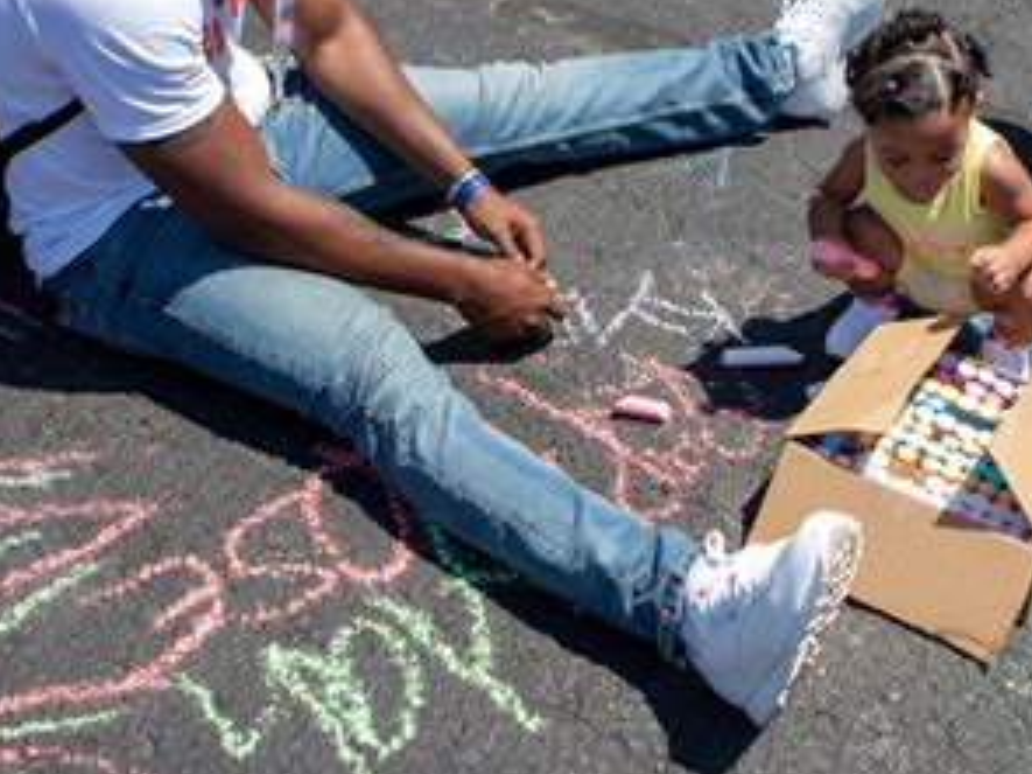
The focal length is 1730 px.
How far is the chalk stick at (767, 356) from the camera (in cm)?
345.9
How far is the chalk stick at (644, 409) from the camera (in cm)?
331.6
